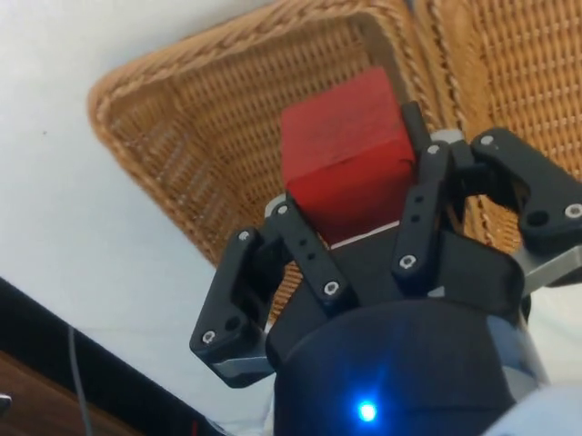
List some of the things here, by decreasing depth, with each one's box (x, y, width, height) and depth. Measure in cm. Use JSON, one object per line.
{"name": "wicker basket", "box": [89, 0, 350, 263], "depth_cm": 40.0}
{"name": "wicker basket", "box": [415, 0, 167, 252], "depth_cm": 36.2}

